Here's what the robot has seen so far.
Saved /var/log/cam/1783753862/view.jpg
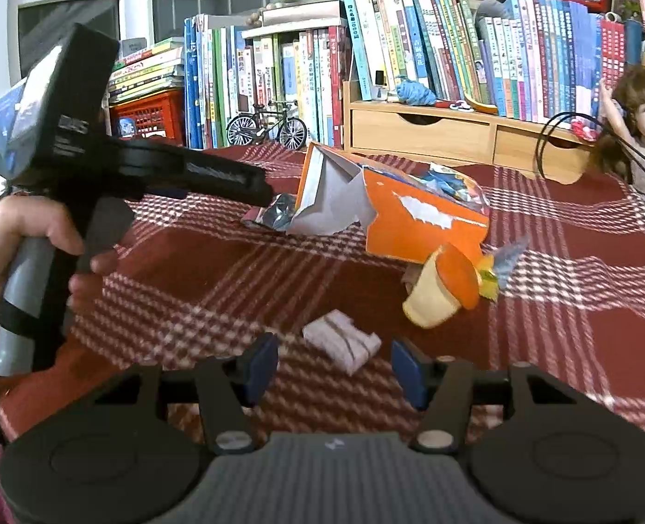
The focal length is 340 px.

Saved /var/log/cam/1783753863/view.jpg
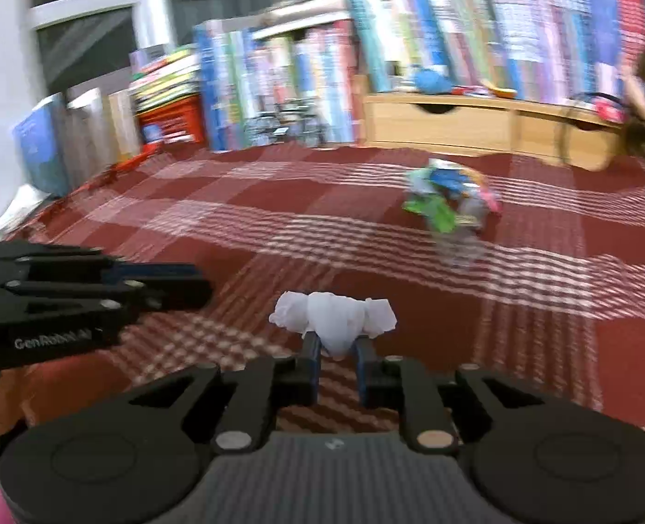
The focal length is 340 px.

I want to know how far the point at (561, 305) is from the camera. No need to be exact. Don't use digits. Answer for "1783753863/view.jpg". Two hundred one millimetres.
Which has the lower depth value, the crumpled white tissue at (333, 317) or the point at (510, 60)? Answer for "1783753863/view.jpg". The crumpled white tissue at (333, 317).
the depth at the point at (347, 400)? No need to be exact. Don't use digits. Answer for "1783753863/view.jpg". One hundred eighty millimetres.
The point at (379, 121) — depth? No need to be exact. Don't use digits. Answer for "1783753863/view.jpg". Five hundred forty-five millimetres.
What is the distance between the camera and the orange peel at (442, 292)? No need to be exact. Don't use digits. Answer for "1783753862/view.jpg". Two hundred fifteen millimetres.
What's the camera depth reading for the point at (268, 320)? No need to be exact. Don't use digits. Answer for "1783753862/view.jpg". Two hundred twenty-five millimetres.
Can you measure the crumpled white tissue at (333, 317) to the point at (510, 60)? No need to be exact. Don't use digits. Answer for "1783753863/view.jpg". Five hundred three millimetres.
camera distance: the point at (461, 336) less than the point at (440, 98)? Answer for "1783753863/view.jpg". Yes.
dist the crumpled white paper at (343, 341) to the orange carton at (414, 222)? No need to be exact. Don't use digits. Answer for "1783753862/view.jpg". Eighty-nine millimetres.
